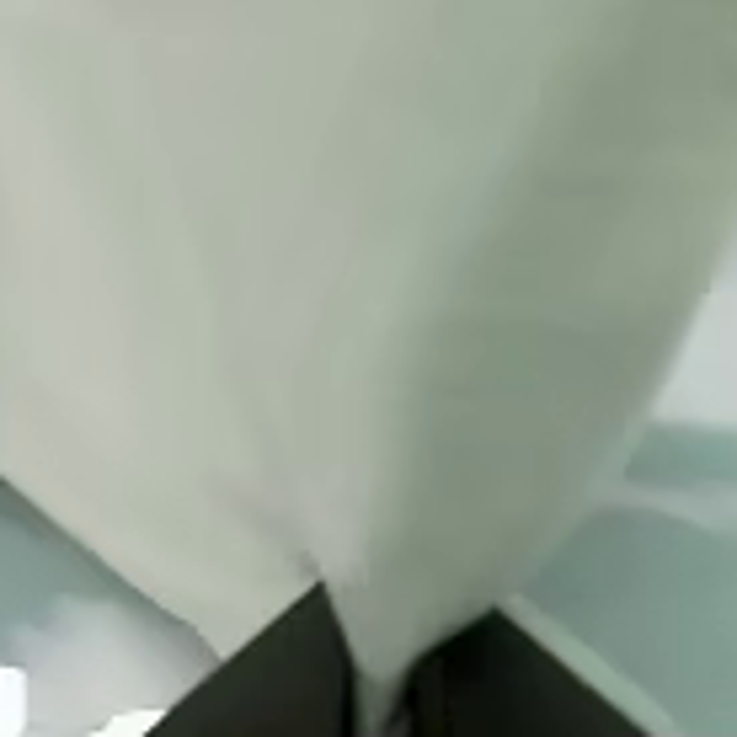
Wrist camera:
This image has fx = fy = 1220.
* **measured depth of pixel (x=627, y=494):** 280 mm
* **distance pixel (x=675, y=488) to pixel (x=664, y=611):** 30 mm
* **lens-to-pixel (x=691, y=472) distance:** 272 mm
* **camera depth of pixel (x=611, y=552):** 285 mm
* **sensor-to-pixel (x=659, y=397) distance:** 271 mm
* **viewer distance to pixel (x=664, y=611):** 282 mm
